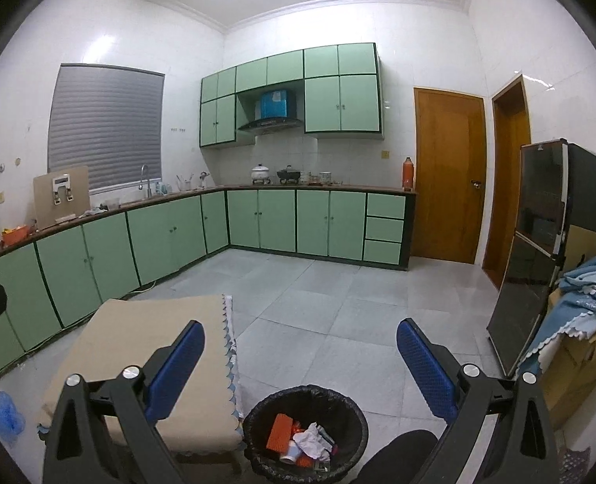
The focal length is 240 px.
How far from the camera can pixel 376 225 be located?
7.473 feet

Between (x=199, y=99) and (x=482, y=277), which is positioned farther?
(x=199, y=99)

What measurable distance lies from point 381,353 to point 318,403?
28.10 inches

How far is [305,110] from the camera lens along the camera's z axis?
7.624ft

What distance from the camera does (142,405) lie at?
0.187 feet

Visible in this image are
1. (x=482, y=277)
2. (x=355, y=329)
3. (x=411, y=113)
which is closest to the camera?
(x=355, y=329)

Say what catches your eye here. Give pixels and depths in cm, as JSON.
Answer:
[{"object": "black liner", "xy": [339, 400], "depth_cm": 61.5}, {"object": "crumpled white paper", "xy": [311, 443], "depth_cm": 55.1}, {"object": "low table", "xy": [152, 338], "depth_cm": 57.9}, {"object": "bin", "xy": [258, 415], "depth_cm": 56.4}, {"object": "orange pack", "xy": [280, 431], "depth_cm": 56.0}]

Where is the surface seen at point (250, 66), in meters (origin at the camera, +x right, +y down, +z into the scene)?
(-0.606, -2.234, 2.393)

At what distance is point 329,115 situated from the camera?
7.392 ft

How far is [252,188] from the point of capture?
2.71 meters

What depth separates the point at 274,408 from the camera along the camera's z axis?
24.15 inches

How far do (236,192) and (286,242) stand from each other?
0.87 meters

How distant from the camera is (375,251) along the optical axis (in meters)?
2.35

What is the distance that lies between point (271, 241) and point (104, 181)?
2033 millimetres

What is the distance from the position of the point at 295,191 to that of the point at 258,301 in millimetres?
1258

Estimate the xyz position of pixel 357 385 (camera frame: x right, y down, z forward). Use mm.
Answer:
(292, 701, 991)

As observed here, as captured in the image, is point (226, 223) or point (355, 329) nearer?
point (355, 329)

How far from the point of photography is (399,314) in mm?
1570
